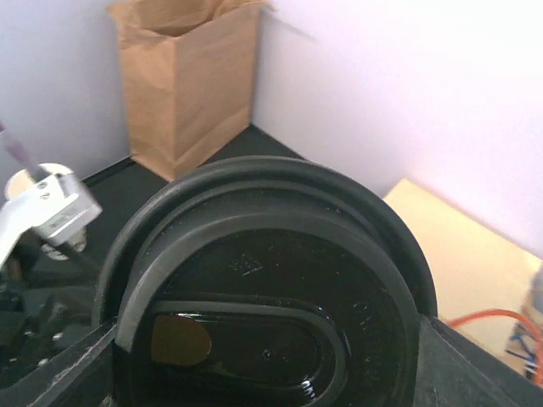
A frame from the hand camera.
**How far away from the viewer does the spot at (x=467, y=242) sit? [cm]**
Maybe 66.0 cm.

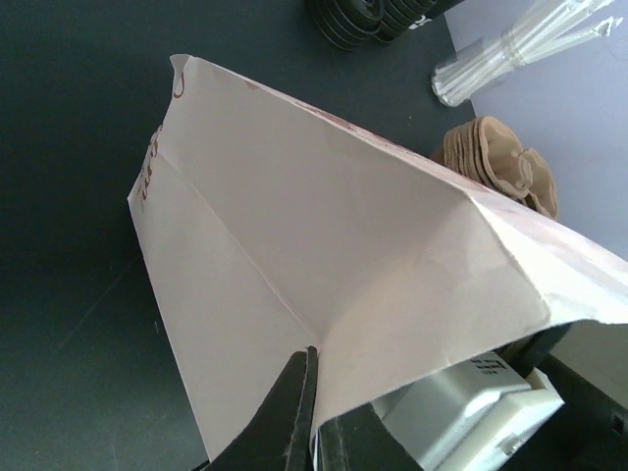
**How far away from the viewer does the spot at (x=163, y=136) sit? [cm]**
Maybe 21.3 cm.

